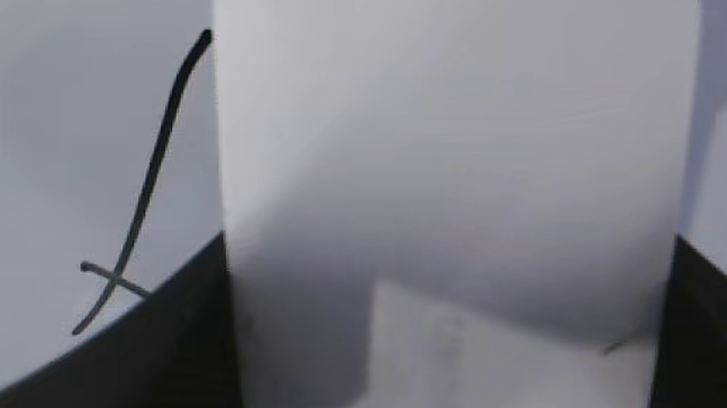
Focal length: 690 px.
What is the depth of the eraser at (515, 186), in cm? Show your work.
Real size ≈ 5.9 cm
Opposite edges: (222, 186), (682, 186)
Size in the image = 682 - 222 = 460 px
Depth = focal length × real size / size in the image = 690 × 5.9 / 460 = 8.9 cm
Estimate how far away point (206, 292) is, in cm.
9.0
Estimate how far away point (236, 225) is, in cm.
9.2
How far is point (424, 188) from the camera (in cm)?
8.9
